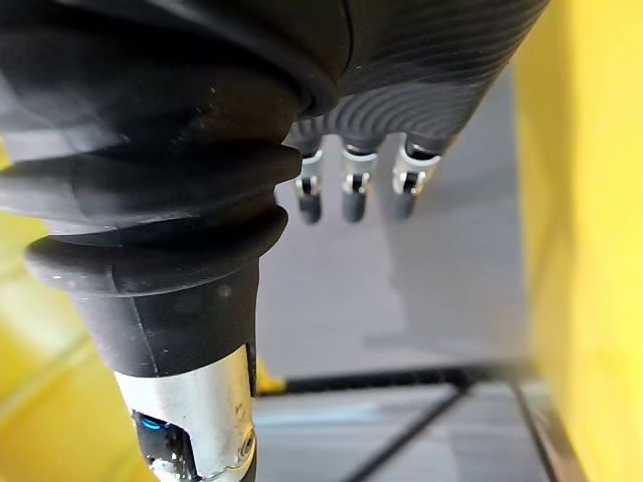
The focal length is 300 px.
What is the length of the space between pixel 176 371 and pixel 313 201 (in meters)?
0.160

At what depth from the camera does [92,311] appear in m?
0.054

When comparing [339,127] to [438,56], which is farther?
[339,127]

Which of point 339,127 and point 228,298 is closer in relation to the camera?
point 228,298

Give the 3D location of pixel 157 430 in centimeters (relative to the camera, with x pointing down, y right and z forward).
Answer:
(3.7, -3.4, 6.4)

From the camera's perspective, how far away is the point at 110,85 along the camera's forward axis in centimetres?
3.8

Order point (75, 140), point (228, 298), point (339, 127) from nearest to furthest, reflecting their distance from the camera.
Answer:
point (75, 140), point (228, 298), point (339, 127)

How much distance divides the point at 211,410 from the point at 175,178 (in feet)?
0.165

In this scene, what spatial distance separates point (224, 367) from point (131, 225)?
35mm

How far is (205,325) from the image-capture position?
0.062 meters

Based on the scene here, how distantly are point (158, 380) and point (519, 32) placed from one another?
0.108m

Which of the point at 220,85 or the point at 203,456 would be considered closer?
the point at 220,85

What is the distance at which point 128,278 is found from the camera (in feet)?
0.167

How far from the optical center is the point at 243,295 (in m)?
0.066

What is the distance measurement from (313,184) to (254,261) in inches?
4.79

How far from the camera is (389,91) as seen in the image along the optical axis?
0.255 feet

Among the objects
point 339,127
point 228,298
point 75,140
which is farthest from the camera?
point 339,127

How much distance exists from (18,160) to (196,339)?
0.137 feet

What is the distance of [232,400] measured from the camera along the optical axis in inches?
2.69

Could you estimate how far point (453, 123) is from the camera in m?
0.090

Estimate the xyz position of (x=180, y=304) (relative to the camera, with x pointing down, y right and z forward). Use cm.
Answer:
(1.0, -2.6, 5.8)

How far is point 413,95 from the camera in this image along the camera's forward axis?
79 mm

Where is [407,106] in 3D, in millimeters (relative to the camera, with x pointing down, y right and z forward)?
(-41, 26, 83)
